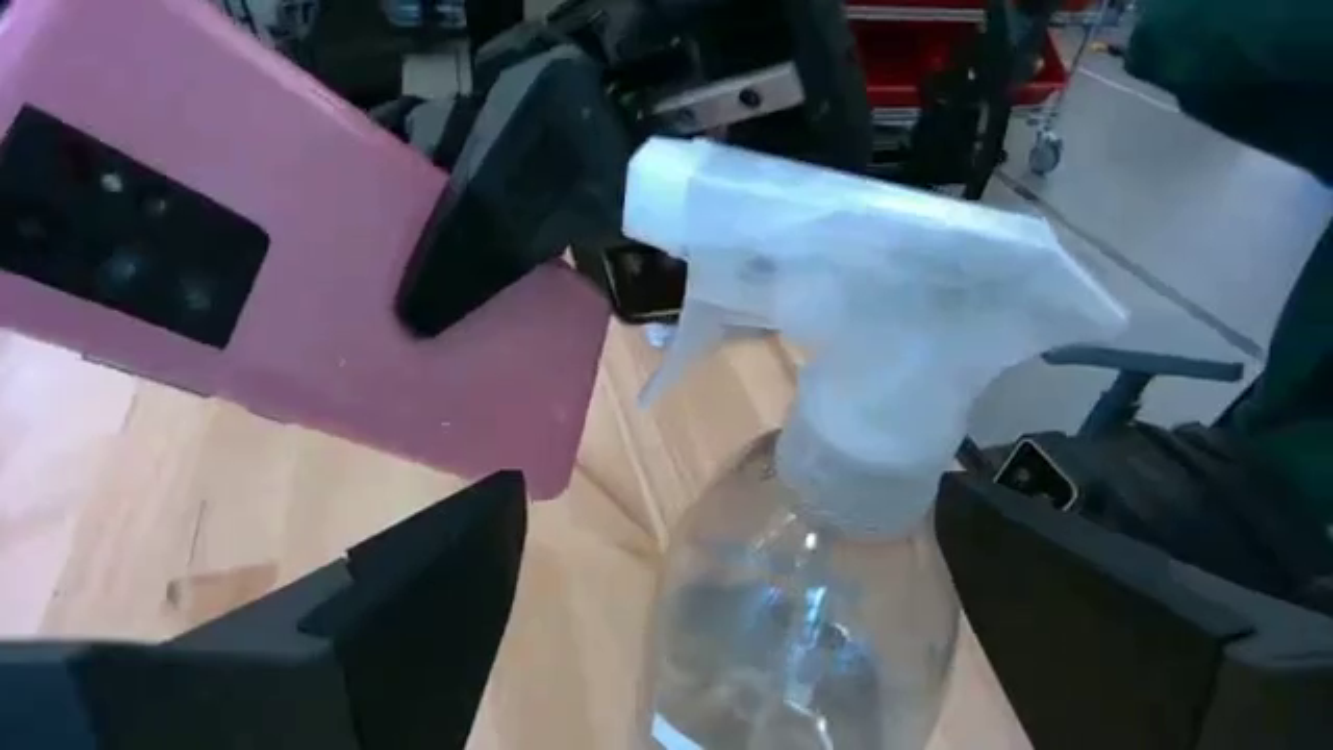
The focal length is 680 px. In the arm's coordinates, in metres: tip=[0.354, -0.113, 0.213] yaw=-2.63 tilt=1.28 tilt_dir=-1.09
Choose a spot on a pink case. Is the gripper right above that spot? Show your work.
Pink case: pixel (140, 69)
Going straight down, the gripper lands: below the picture
Gap right in the picture ≈ -0.114 m
Gap up in the picture ≈ 0.059 m
Picture right, in the arm's axes = (cos(yaw), sin(yaw)) = (cos(-2.63), sin(-2.63)) = (-0.872, -0.490)
Picture up, in the arm's axes = (-sin(yaw), cos(yaw)) = (0.490, -0.872)
Move = gap right × picture right + gap up × picture up = -0.114 × (-0.872, -0.490) + 0.059 × (0.490, -0.872) = (0.128, 0.004) m
New position = tip + move = (0.354, -0.113) + (0.128, 0.004) = (0.482, -0.109) m
Length of the move = √(0.128² + 0.004²) = 0.128 m
Lined up (within 0.02 m)? 0.128 ≥ 0.02, so no
